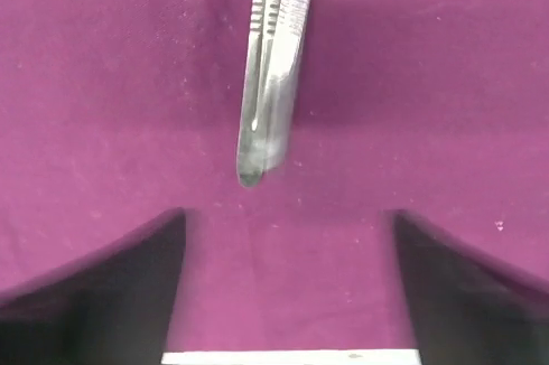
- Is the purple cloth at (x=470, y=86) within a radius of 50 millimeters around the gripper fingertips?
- no
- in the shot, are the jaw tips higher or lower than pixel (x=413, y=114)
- lower
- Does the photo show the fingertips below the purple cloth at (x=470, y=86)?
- yes
